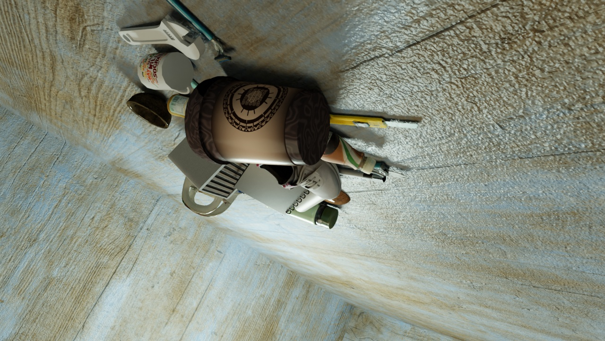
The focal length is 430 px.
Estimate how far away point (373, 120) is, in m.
0.766
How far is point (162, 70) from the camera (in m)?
0.864
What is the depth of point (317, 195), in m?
1.137
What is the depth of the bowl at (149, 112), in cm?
116.1
